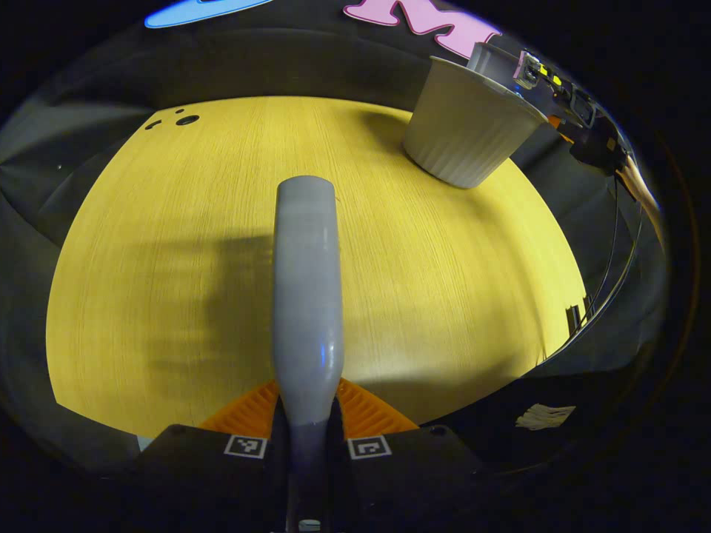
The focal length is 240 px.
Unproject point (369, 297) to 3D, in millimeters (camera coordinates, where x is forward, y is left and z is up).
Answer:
(246, -15, -37)

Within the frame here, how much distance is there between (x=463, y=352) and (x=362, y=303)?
0.144 meters

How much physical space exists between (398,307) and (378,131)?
1.321ft

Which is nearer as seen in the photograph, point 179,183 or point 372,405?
point 372,405

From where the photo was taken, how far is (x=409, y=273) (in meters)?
0.273

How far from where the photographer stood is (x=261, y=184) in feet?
0.910

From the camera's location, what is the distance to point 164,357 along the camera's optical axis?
6.11 inches

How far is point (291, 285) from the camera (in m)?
0.106

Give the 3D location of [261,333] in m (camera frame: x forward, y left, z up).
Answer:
(0.197, 0.085, -0.071)

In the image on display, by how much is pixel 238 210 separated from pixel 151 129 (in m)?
0.415

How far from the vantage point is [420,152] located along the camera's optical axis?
360mm

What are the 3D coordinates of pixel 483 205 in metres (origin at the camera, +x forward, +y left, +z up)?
(0.389, -0.248, 0.128)

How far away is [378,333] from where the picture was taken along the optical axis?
0.231 metres

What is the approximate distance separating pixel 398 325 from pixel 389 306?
2.4cm

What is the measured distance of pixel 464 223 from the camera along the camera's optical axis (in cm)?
34.6

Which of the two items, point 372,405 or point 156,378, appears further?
point 156,378

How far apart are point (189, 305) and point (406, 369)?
0.232 m

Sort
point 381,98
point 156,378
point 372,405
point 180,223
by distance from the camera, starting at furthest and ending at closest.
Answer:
point 381,98
point 180,223
point 156,378
point 372,405

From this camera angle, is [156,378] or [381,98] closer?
[156,378]

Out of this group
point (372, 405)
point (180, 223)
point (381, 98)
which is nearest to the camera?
point (372, 405)

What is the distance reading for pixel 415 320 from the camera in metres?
0.248

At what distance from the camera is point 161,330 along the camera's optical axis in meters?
0.166

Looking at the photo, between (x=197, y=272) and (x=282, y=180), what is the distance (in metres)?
0.177
